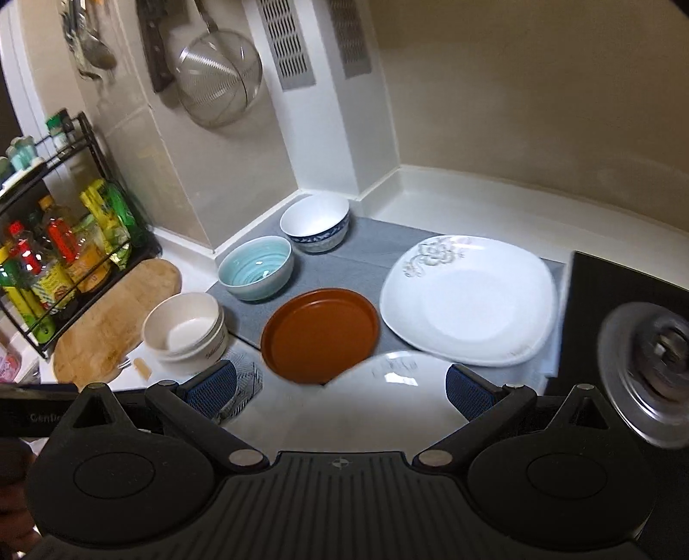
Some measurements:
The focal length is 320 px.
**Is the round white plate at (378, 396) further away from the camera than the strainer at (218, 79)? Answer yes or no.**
no

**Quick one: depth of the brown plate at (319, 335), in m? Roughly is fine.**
0.39

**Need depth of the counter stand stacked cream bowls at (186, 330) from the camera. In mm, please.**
433

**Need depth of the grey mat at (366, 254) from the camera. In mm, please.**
491

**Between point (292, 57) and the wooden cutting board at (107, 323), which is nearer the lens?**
point (292, 57)

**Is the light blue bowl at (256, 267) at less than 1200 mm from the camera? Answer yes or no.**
yes

